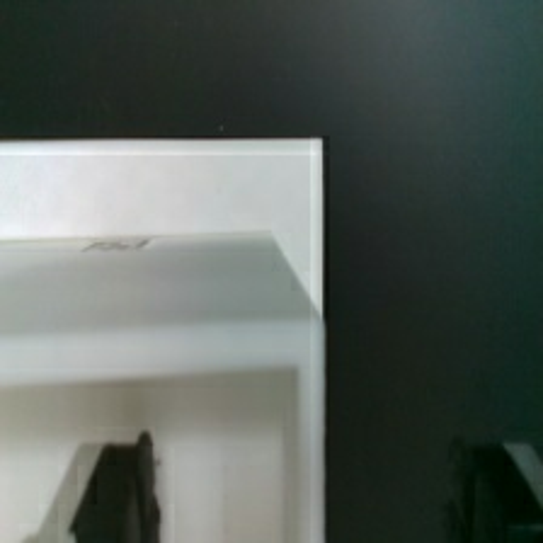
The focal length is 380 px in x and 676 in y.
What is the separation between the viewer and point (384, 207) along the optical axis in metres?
0.183

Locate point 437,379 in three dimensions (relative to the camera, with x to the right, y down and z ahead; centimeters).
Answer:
(8.1, 3.1, 19.1)

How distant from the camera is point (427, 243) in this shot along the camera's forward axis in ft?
0.611

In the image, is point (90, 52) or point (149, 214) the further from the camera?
point (90, 52)

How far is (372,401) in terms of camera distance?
18.9 centimetres

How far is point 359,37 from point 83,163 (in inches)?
4.76

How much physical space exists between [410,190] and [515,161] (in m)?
0.053

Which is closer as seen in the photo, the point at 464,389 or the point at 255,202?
the point at 255,202

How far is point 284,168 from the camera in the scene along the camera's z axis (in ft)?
0.485

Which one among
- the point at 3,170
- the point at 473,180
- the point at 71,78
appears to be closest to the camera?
the point at 3,170

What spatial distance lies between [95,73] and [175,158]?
0.173ft

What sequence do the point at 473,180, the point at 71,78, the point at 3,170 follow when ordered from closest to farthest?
the point at 3,170
the point at 71,78
the point at 473,180

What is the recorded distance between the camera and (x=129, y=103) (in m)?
0.169

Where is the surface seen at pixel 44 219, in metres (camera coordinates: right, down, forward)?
(-0.084, -0.010, 0.140)

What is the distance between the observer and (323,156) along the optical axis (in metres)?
0.178

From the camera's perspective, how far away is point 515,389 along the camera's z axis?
196 mm

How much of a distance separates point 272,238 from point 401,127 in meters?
0.075

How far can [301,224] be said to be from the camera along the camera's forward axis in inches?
5.89

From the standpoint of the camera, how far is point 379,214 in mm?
183

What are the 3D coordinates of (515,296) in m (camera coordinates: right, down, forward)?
(0.120, 0.008, 0.193)

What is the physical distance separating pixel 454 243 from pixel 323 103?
0.075 metres

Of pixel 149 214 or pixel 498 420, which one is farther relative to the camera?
pixel 498 420

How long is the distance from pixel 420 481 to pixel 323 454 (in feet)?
0.168
